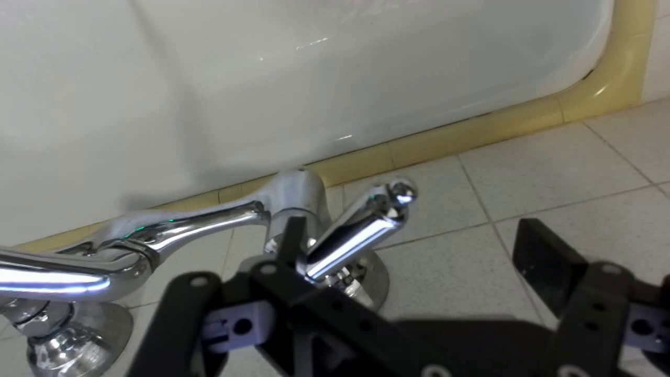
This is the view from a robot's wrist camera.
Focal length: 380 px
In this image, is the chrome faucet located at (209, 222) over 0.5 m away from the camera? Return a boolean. false
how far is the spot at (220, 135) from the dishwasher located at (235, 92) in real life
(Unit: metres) not in view
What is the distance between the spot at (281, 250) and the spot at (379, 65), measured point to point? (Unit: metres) 0.244
